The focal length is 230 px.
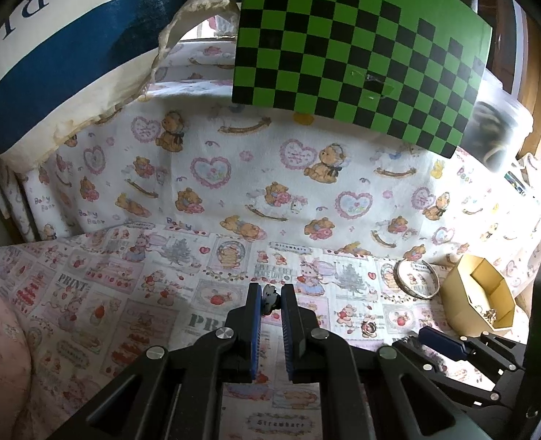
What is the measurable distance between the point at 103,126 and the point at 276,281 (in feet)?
0.712

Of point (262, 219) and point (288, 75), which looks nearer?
point (288, 75)

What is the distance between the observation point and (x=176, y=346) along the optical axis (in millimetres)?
133

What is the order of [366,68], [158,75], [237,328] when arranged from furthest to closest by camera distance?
1. [158,75]
2. [366,68]
3. [237,328]

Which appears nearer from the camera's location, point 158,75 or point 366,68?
point 366,68

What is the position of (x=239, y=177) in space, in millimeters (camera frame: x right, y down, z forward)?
(-26, -36, 187)

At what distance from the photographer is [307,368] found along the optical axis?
6.2cm

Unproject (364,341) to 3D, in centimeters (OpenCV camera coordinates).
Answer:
(8.0, 10.1, 15.7)

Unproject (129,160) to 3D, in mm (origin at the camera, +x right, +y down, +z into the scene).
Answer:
(-133, -59, 178)

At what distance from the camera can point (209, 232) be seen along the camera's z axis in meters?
0.231

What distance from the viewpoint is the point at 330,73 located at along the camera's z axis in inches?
4.32

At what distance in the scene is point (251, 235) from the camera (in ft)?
0.756

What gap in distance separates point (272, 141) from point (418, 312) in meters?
0.218

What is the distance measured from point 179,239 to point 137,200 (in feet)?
0.211

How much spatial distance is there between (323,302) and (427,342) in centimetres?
11.2

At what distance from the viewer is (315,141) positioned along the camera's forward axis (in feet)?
0.531

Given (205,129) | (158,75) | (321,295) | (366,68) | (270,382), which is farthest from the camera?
(158,75)

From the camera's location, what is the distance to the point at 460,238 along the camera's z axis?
20.9 cm

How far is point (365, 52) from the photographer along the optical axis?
96 millimetres

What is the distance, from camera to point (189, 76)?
0.216m

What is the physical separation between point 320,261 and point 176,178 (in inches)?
6.33

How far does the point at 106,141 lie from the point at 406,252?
344mm

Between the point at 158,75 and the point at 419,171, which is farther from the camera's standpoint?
the point at 158,75
